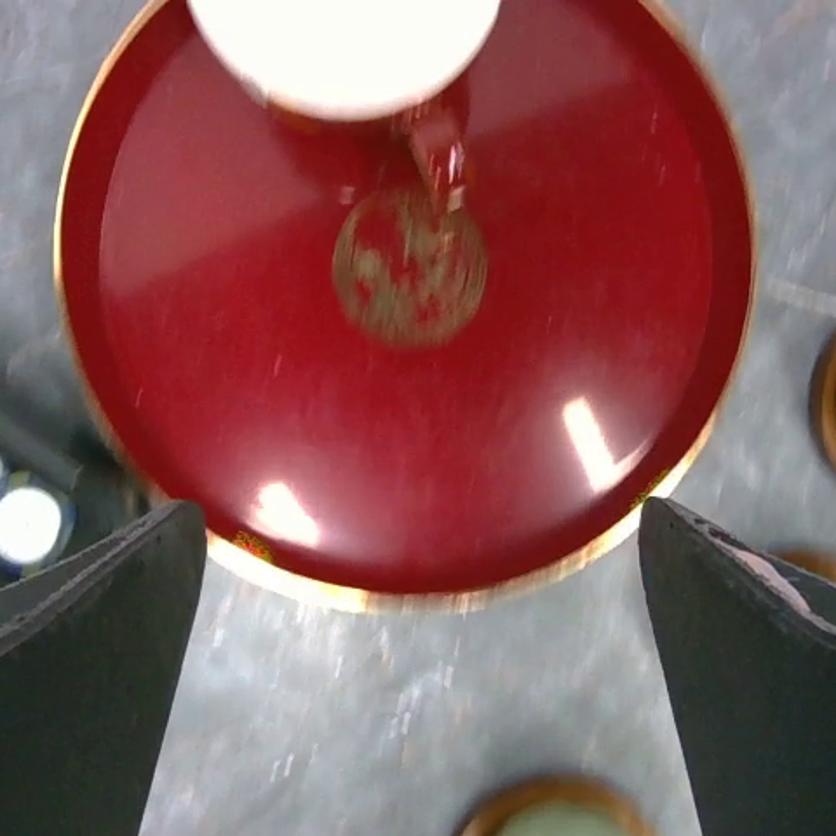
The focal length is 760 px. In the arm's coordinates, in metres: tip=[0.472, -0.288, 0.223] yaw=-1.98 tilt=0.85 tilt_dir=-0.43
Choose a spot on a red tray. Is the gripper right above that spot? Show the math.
Red tray: pixel (418, 425)
Going straight down, the gripper lands at: (415, 444)
Gap right in the picture ≈ 0.002 m
Gap up in the picture ≈ 0.008 m
Picture right, in the arm's axes = (cos(yaw), sin(yaw)) = (cos(-1.98), sin(-1.98)) = (-0.398, -0.917)
Picture up, in the arm's axes = (-sin(yaw), cos(yaw)) = (0.917, -0.398)
Move = gap right × picture right + gap up × picture up = 0.002 × (-0.398, -0.917) + 0.008 × (0.917, -0.398) = (0.007, -0.005) m
Goal = tip + move = (0.472, -0.288) + (0.007, -0.005) = (0.479, -0.293) m
Distance to move = √(0.007² + (-0.005)²) = 0.009 m
Lined up (within 0.02 m)? 0.009 < 0.02, so yes
